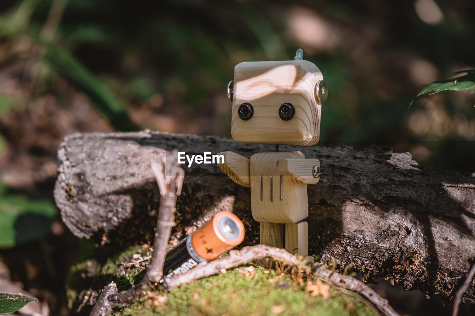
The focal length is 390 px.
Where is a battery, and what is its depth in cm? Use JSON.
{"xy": [205, 243], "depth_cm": 14.9}
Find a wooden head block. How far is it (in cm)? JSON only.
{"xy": [271, 98], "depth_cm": 16.1}
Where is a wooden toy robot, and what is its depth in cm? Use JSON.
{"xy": [277, 123], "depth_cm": 16.0}
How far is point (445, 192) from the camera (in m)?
0.158
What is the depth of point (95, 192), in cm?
20.4
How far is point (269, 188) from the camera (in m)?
0.161
